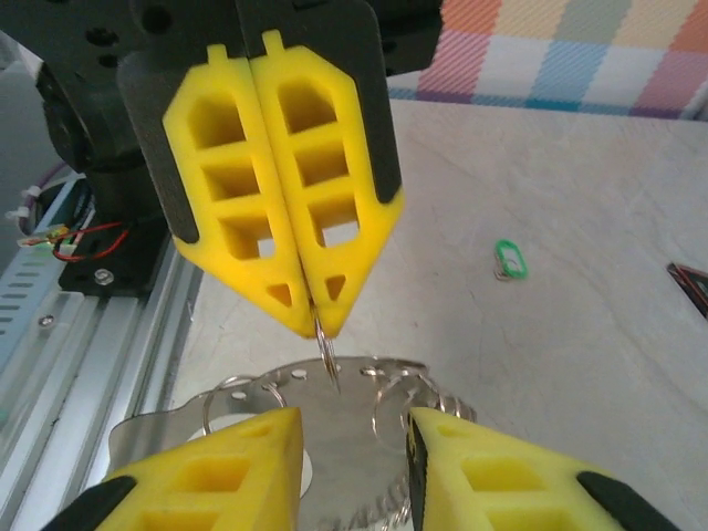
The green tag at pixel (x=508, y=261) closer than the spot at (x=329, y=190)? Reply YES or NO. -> NO.
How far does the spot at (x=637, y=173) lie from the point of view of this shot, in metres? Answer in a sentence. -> The camera is separated from the spot at (x=637, y=173) by 0.528 m.
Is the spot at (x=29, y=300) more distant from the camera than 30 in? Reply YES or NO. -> NO.
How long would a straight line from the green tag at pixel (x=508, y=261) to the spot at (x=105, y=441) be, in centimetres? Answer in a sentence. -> The estimated distance from the spot at (x=105, y=441) to the green tag at pixel (x=508, y=261) is 34.6 cm.
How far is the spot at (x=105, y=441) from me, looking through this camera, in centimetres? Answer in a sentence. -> The z-distance from the camera to the spot at (x=105, y=441) is 26.9 cm.
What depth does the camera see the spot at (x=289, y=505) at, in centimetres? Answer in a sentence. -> The camera is separated from the spot at (x=289, y=505) by 7.7 cm.
